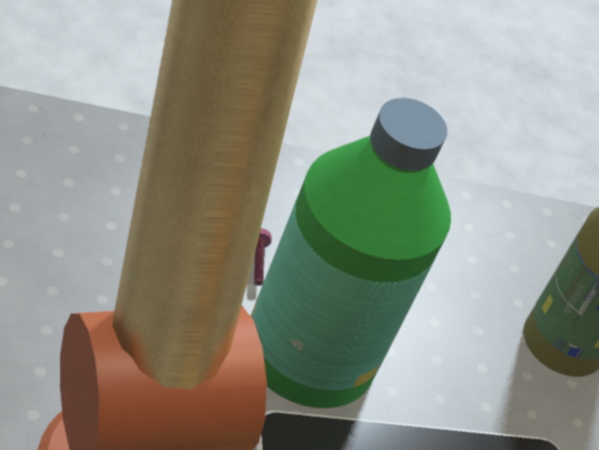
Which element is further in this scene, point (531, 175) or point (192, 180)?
point (531, 175)

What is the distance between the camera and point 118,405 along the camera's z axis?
564mm

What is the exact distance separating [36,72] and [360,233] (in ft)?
4.529

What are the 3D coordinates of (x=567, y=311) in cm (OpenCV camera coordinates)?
(13.3, 4.3, 76.3)

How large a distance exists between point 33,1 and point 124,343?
1.555m

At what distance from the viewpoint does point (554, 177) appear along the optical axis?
2106mm

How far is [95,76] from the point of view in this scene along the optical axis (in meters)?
1.993

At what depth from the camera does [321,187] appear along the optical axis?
2.168 feet

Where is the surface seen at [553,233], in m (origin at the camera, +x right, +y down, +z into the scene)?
(0.142, 0.005, 0.858)

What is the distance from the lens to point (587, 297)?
750mm

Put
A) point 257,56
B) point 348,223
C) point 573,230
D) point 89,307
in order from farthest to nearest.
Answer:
1. point 573,230
2. point 89,307
3. point 348,223
4. point 257,56

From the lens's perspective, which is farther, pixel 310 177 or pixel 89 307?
pixel 89 307

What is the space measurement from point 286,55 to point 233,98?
0.072 ft

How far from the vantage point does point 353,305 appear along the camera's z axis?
2.216 feet

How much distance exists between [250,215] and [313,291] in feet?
0.493

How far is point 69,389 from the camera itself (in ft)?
1.973

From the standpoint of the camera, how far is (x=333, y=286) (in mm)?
670
